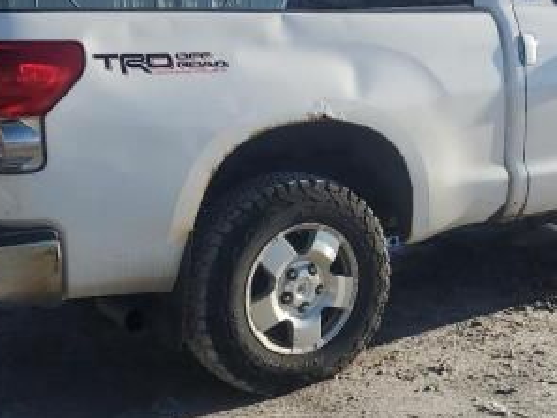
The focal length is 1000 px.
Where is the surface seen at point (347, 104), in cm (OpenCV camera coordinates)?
(28, -42, 401)

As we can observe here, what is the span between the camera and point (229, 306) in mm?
3864

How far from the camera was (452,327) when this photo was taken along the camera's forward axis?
4928 mm

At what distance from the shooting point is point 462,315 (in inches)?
201

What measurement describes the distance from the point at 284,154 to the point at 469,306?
1.63 meters

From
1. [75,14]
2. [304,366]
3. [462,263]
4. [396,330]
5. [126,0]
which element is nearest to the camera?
[75,14]

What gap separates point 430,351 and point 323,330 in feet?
2.16

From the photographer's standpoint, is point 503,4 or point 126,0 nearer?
point 503,4

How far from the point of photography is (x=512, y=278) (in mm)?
5717

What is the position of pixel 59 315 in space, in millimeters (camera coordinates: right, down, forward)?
(-1095, 534, 5254)

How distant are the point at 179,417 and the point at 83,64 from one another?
143 cm

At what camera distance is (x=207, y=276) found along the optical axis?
383cm

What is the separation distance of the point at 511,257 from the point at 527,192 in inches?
61.3

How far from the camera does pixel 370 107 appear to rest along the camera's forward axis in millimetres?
4066

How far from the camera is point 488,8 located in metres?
4.55

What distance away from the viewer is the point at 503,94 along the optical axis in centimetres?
446

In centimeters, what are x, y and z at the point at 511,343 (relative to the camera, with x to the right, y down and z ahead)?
(108, 63, 463)

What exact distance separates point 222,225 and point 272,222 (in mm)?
202

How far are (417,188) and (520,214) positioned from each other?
0.72 m

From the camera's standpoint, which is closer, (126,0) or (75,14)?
(75,14)

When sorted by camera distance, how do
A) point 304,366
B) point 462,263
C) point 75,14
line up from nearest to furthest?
1. point 75,14
2. point 304,366
3. point 462,263

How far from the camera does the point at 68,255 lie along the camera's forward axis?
3561mm

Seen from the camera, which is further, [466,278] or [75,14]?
[466,278]
